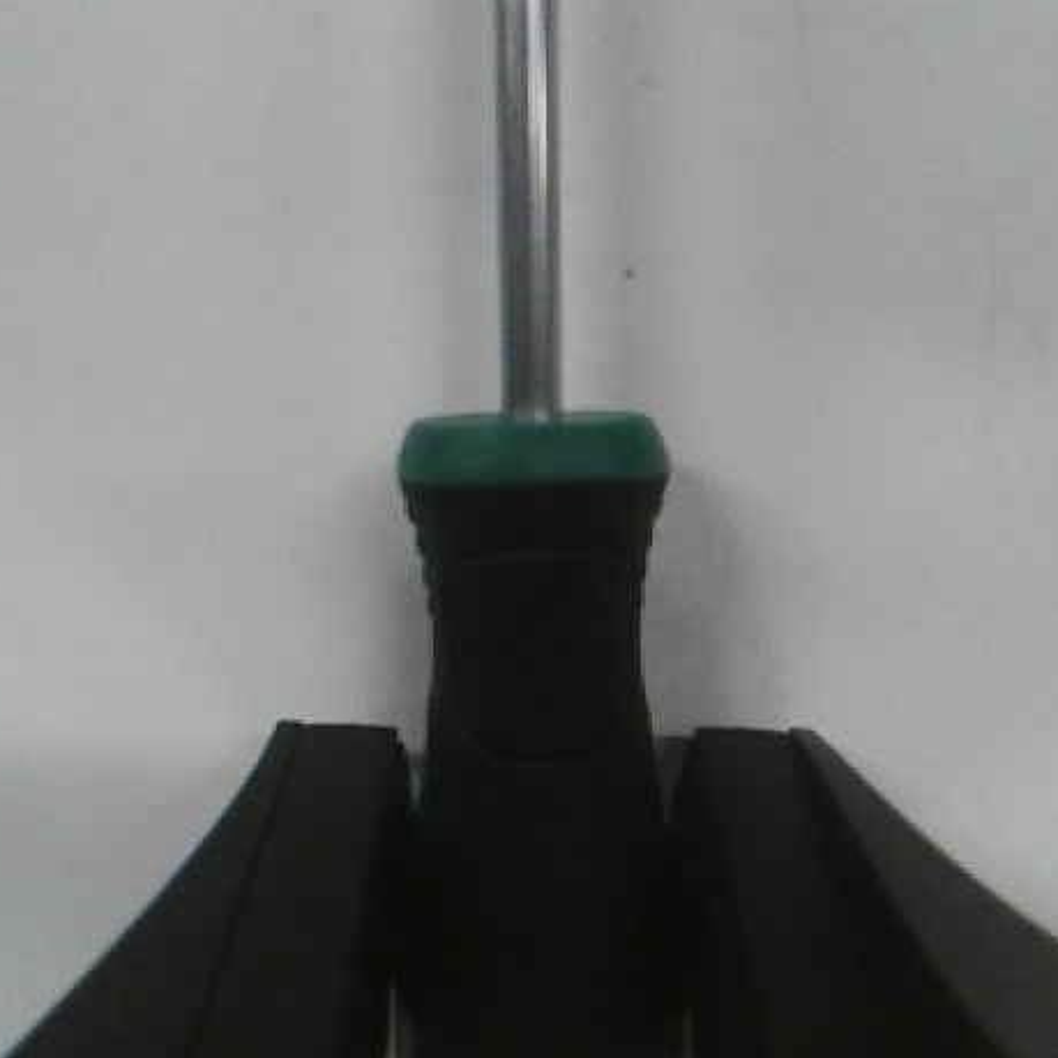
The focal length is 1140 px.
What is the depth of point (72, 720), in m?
0.140
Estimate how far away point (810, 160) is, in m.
0.119
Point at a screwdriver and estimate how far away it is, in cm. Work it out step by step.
Position in the image: (540, 881)
Edge pixels: (421, 547), (649, 545)
Size in pixels = √((649 - 421)² + (547 - 545)²) = 228 px
Real size ≈ 2.0 cm
Depth = focal length · real size / size in pixels = 1140 · 2.0 / 228 = 10.0 cm
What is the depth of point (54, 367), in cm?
13.3
